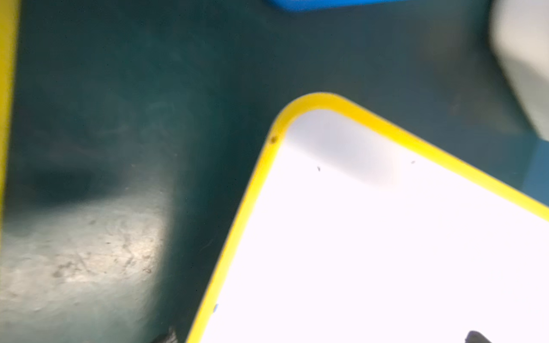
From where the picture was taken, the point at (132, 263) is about 14.4 centimetres away.
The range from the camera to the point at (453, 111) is 24.4 centimetres.
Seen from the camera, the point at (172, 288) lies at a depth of 15.9 centimetres.
